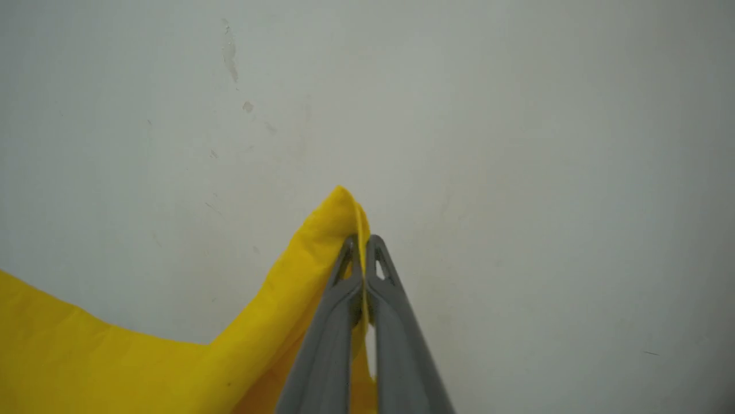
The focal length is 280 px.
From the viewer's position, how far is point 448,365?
0.531 meters

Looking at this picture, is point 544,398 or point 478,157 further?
point 544,398

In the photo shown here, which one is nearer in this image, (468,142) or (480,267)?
(468,142)

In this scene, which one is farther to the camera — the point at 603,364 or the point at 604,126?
the point at 603,364

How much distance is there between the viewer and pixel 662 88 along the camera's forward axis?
28.7cm

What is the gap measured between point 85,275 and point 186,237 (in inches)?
11.40

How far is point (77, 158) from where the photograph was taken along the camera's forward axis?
19.69 inches

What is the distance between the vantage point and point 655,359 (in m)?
0.480

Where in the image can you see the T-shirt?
(115,363)

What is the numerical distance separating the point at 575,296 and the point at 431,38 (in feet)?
1.522

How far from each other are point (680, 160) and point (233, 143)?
0.665 meters

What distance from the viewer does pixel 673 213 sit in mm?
409

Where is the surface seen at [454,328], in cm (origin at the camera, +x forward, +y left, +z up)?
(50.3, -15.9, -21.7)

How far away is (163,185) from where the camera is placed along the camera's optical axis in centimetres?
49.3

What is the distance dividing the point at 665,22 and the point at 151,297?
2.914 ft

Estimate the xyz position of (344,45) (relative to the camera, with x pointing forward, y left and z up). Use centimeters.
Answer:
(40.7, 3.0, 23.1)

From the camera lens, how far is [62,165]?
1.666 feet

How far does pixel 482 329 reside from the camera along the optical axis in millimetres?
498
